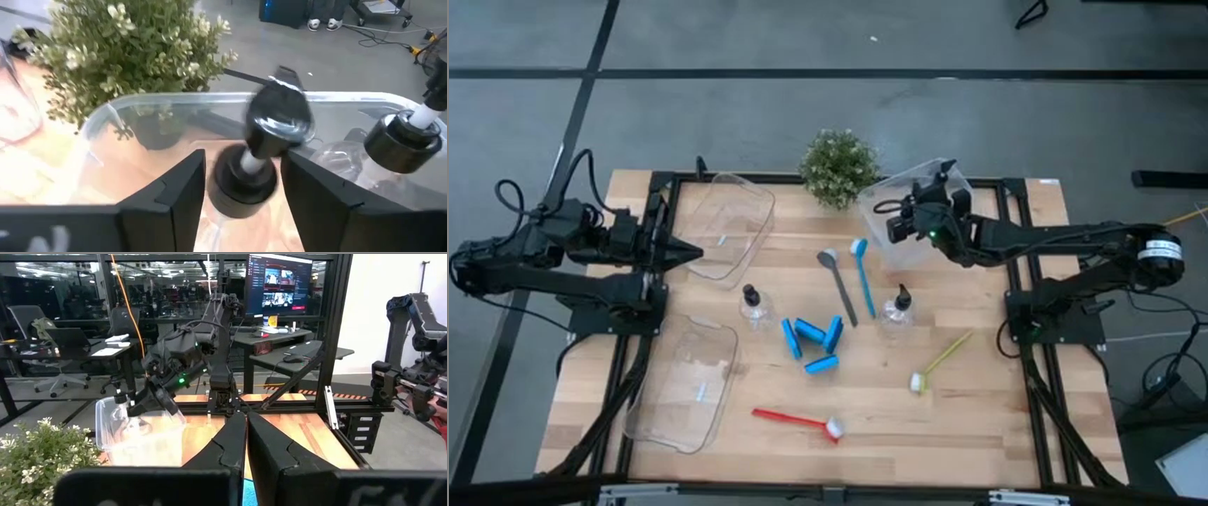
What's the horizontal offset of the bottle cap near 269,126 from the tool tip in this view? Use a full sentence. To be in line with the bottle cap near 269,126, the fingertips should slide 0.3 inches right.
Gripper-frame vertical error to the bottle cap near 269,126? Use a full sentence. In the tool frame, the up-or-down offset from the tool line to the bottle cap near 269,126 is 0.9 inches up.
